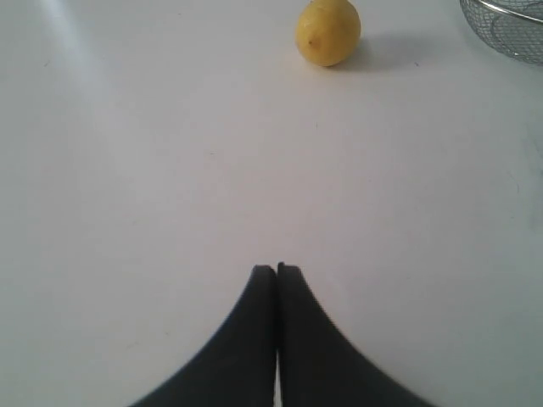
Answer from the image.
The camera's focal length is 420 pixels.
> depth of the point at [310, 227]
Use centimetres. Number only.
27.0
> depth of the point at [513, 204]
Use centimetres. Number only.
27.1
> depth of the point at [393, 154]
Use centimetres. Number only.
31.0
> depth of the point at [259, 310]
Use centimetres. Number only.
8.9
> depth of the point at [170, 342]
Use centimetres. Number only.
22.7
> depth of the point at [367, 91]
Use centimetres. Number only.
36.4
